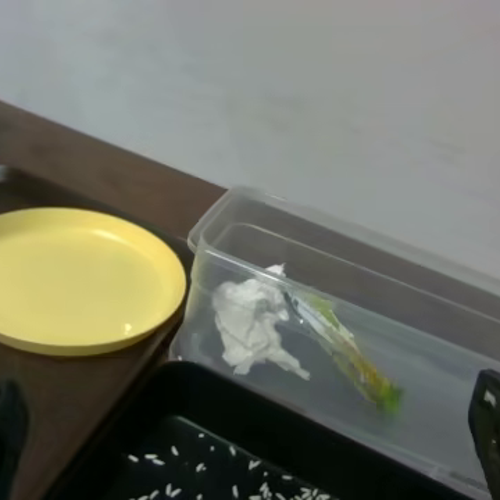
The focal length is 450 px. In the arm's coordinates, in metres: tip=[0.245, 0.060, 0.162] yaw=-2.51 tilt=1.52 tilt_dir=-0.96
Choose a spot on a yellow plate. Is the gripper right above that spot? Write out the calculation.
Yellow plate: pixel (63, 279)
Where the gripper would land: below the picture
Gap right in the picture ≈ -0.112 m
Gap up in the picture ≈ 0.248 m
Picture right, in the arm's axes = (cos(yaw), sin(yaw)) = (cos(-2.51), sin(-2.51)) = (-0.807, -0.590)
Picture up, in the arm's axes = (-sin(yaw), cos(yaw)) = (0.590, -0.807)
Move = gap right × picture right + gap up × picture up = -0.112 × (-0.807, -0.590) + 0.248 × (0.590, -0.807) = (0.237, -0.134) m
New position = tip + move = (0.245, 0.060) + (0.237, -0.134) = (0.482, -0.074) m
Distance to move = √(0.237² + (-0.134)²) = 0.272 m
Lined up (within 0.02 m)? 0.272 ≥ 0.02, so no
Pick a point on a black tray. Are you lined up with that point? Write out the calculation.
Black tray: pixel (189, 403)
Where the gripper would land: below the picture
Gap right in the picture ≈ 0.005 m
Gap up in the picture ≈ 0.140 m
Picture right, in the arm's axes = (cos(yaw), sin(yaw)) = (cos(-2.51), sin(-2.51)) = (-0.807, -0.590)
Picture up, in the arm's axes = (-sin(yaw), cos(yaw)) = (0.590, -0.807)
Move = gap right × picture right + gap up × picture up = 0.005 × (-0.807, -0.590) + 0.140 × (0.590, -0.807) = (0.079, -0.116) m
New position = tip + move = (0.245, 0.060) + (0.079, -0.116) = (0.324, -0.056) m
Distance to move = √(0.079² + (-0.116)²) = 0.140 m
Lined up (within 0.02 m)? 0.140 ≥ 0.02, so no
